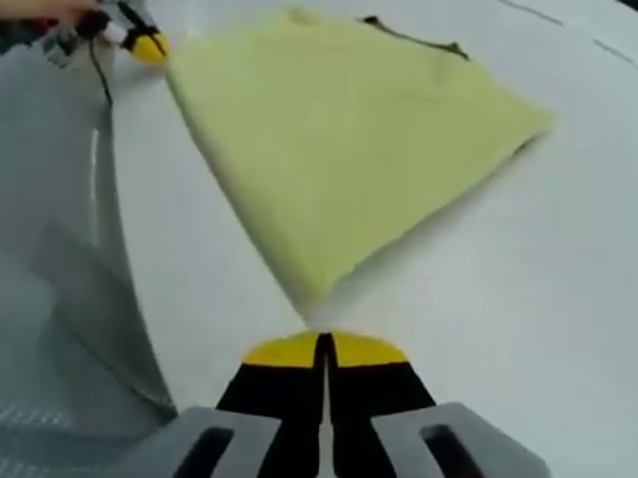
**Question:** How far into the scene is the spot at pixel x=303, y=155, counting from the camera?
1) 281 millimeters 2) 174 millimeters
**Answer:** 2)

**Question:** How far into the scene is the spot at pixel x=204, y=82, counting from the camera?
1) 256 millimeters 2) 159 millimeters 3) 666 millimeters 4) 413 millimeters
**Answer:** 1)

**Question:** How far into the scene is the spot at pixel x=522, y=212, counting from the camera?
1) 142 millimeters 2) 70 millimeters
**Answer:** 1)

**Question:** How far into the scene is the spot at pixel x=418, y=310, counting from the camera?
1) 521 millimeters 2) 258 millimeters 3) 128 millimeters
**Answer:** 3)

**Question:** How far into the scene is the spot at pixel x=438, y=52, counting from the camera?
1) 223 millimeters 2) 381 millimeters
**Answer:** 1)

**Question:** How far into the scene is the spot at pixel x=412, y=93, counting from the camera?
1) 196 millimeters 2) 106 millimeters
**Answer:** 1)

